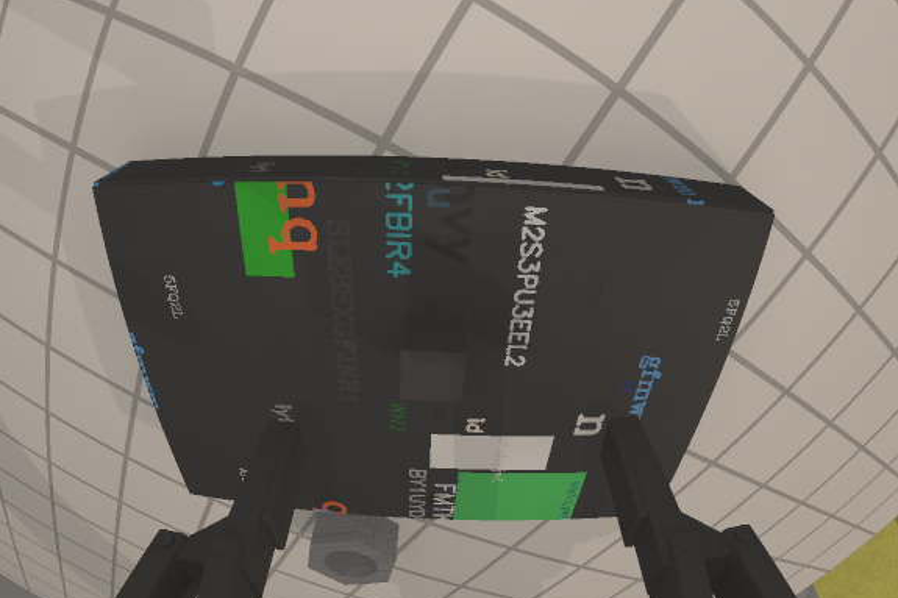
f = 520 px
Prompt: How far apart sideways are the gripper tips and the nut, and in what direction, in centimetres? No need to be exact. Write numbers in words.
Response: Left: four centimetres

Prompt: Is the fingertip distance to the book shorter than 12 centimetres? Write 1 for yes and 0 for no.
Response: 1

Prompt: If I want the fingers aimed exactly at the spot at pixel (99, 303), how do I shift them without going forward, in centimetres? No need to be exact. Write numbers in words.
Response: Left: thirteen centimetres / up: two centimetres

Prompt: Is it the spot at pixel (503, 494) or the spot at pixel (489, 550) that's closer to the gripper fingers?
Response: The spot at pixel (503, 494)

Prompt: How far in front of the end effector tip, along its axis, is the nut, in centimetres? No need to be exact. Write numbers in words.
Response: Two centimetres

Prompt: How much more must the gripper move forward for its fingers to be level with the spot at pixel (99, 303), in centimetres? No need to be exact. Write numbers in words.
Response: Four centimetres

